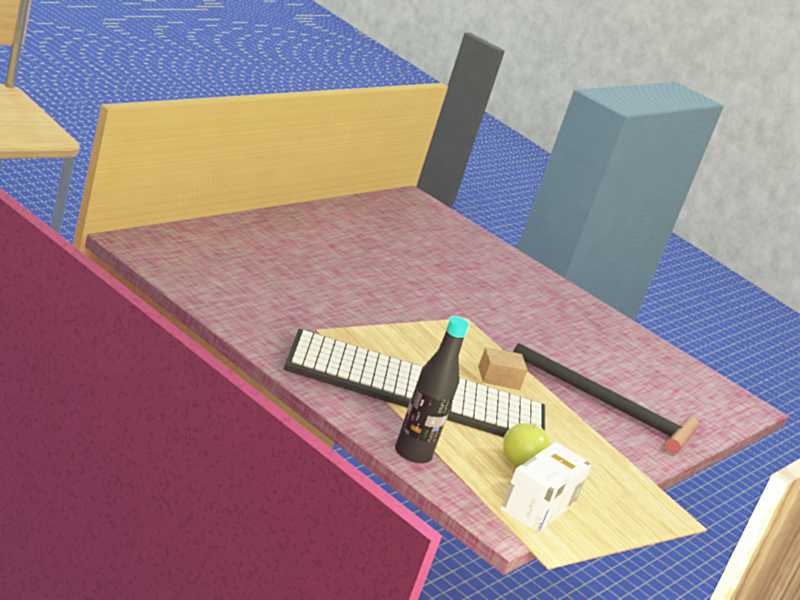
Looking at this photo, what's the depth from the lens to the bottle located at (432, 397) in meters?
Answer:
1.98 m.
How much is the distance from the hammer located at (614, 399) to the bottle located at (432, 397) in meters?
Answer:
0.50 m.
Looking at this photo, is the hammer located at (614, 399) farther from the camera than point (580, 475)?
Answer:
Yes.
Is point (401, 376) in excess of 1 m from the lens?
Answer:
Yes.
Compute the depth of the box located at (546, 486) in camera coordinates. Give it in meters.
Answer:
1.93 m.
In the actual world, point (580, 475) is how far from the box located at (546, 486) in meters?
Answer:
0.09 m.
